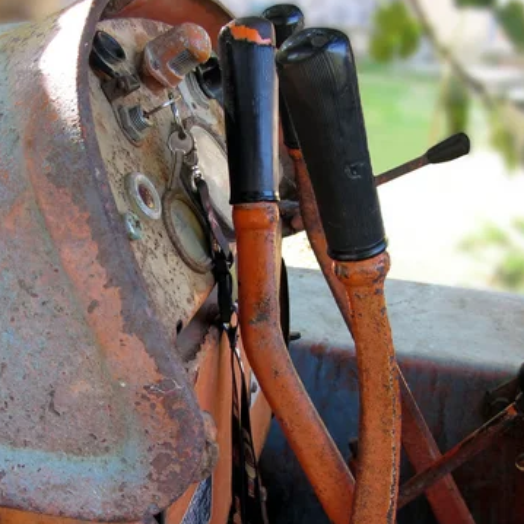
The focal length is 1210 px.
**Question:** At what distance from the camera does the control lever at (413, 425) appear? A rough figure will do. Write numbers in words.
**Answer:** Ninety-two centimetres.

**Question:** Can you tell me whether the black rubber grip at (332, 139) or the round dial at (215, 175) is closer to the camera?
**Answer:** The black rubber grip.

**Question:** Depth to the instrument panel at (159, 162), please. A rough figure will do. Write numbers in words.
**Answer:** Seventy-five centimetres.

**Question:** Given 81 centimetres, is the surface at (294, 513) nearer the camera than that?
**Answer:** No.

**Question:** Find the distance between the surface at (47, 254) and the camera. A rough figure will do. Write numbers in words.
**Answer:** Sixty-five centimetres.

**Question:** What distance is the surface at (129, 403) from the camera at? A rough figure will do. Write numbers in words.
**Answer:** Sixty-five centimetres.

**Question:** need distance the round dial at (215, 175) to the instrument panel at (159, 162)
A rough figure will do. Write numbers in words.
**Answer:** Ten centimetres.

**Question:** Need depth of the surface at (137, 349) from the camera. A rough figure will do. Write numbers in words.
**Answer:** Sixty-four centimetres.

